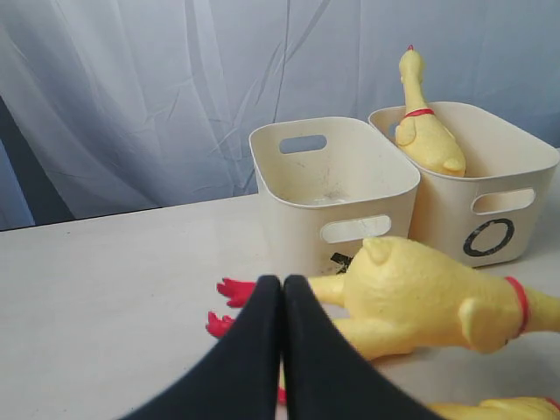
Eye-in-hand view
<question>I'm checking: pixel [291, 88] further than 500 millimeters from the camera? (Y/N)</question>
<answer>Y</answer>
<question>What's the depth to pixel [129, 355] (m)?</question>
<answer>approximately 0.468 meters</answer>
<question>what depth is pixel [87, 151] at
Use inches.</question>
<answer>approximately 35.6 inches</answer>
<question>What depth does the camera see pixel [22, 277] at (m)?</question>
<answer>approximately 0.589 meters</answer>
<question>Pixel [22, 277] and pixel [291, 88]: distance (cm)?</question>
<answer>approximately 53.9 centimeters</answer>
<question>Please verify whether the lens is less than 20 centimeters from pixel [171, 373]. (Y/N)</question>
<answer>N</answer>
